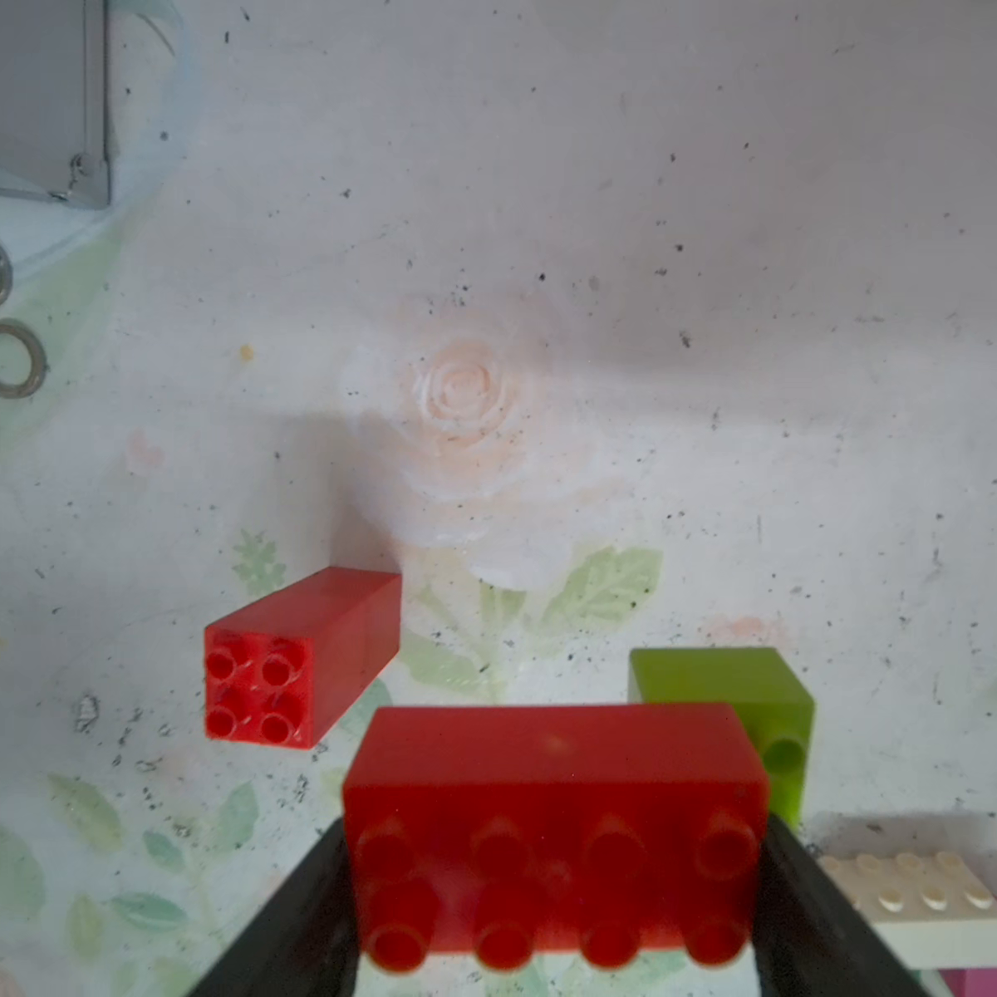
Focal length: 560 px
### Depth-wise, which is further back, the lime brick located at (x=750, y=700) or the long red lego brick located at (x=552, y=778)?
lime brick

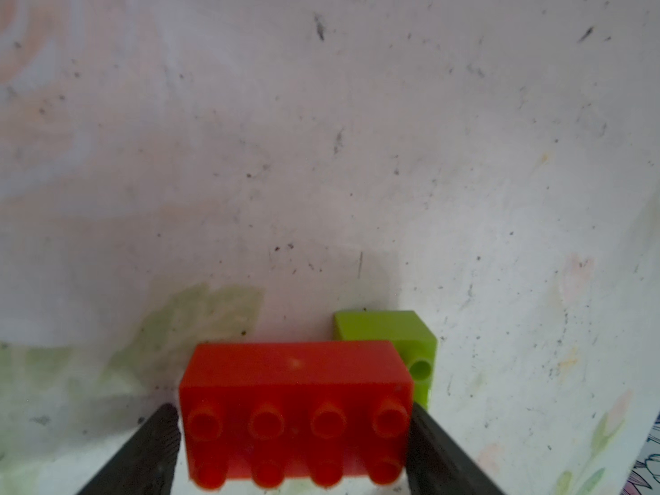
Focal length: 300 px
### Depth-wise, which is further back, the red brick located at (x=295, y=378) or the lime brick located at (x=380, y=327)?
lime brick

